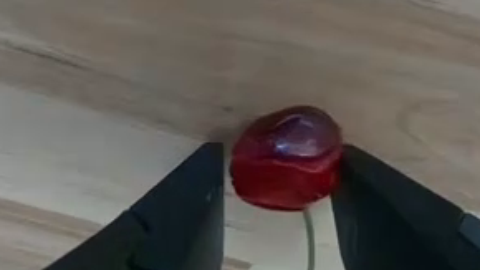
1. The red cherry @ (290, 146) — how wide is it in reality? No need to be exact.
2 centimetres
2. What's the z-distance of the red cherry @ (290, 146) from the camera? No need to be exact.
10 centimetres
